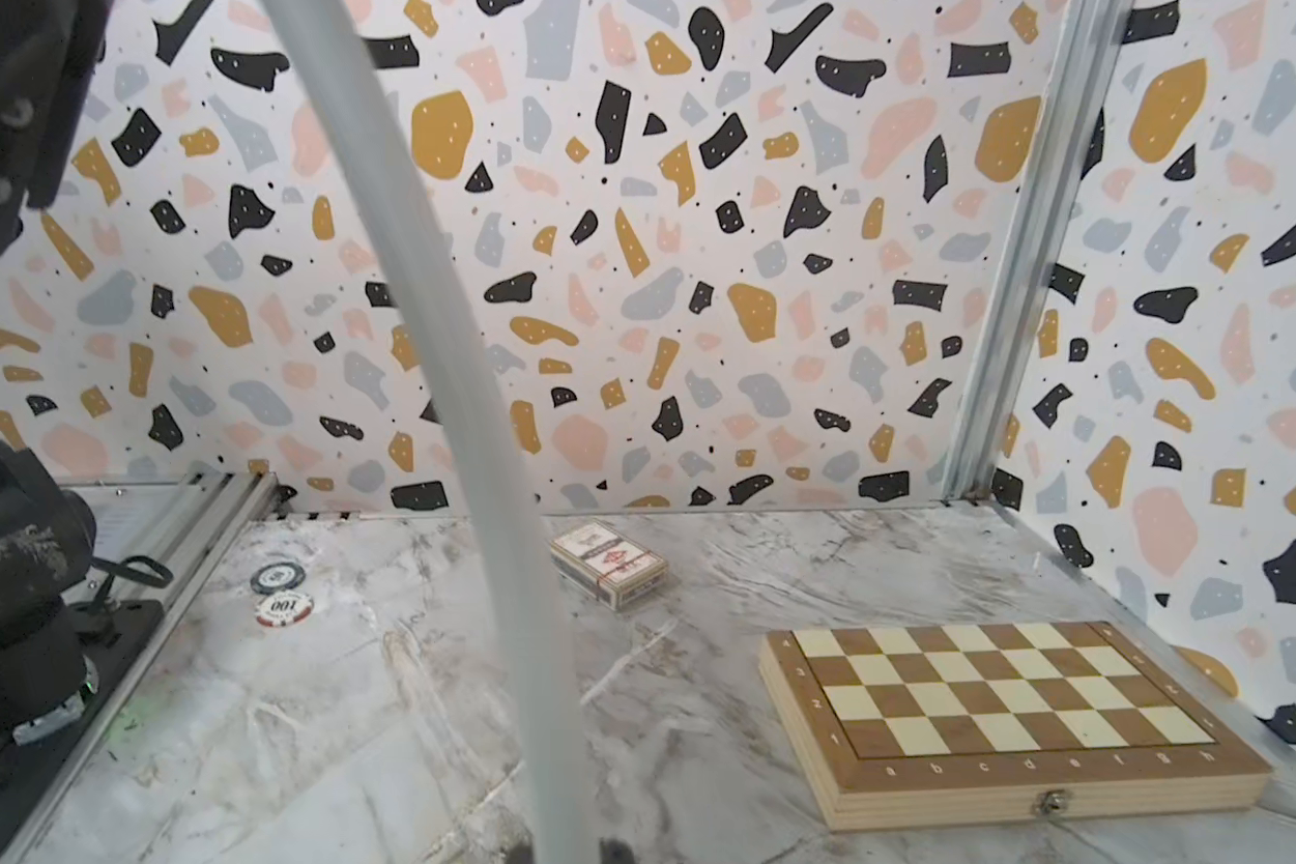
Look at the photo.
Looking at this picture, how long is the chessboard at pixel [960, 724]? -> 0.246 metres
